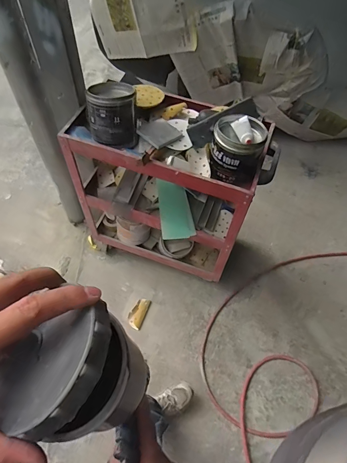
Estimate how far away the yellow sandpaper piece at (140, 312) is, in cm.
144.7
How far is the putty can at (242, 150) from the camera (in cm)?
92.5
